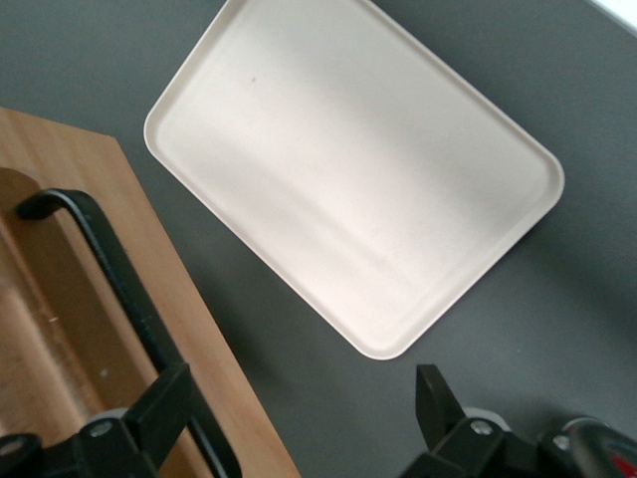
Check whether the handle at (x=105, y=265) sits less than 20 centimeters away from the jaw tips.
yes

